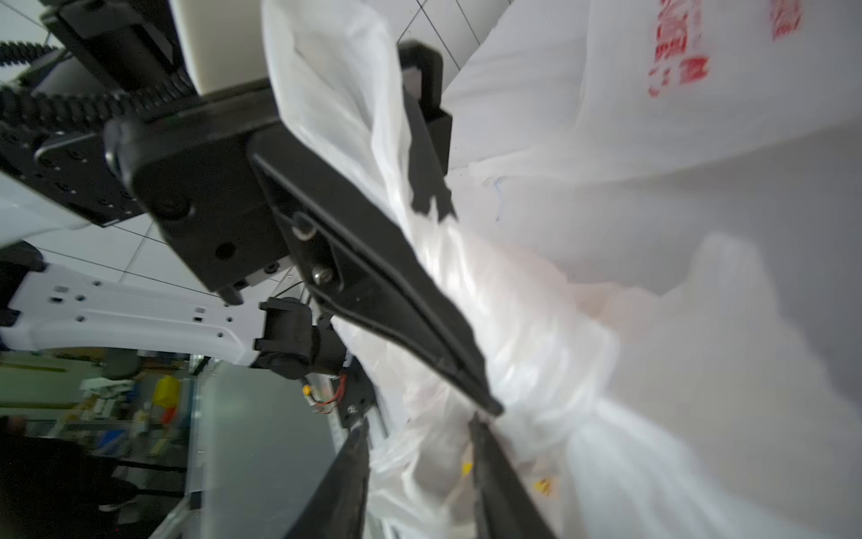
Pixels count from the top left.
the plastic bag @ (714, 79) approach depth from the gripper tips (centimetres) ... 25
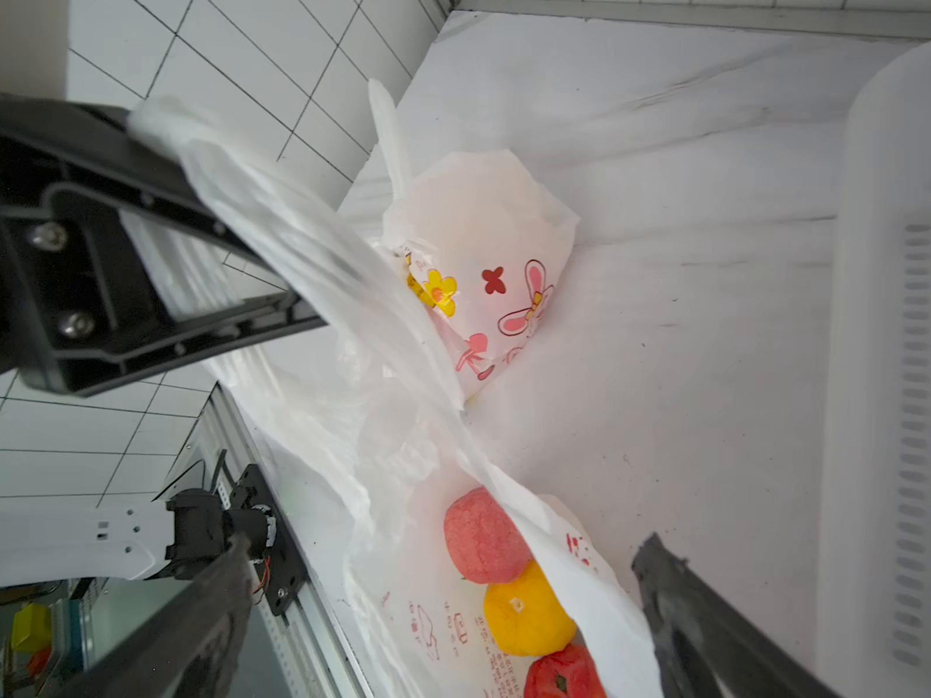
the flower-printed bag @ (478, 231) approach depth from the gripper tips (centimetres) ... 27
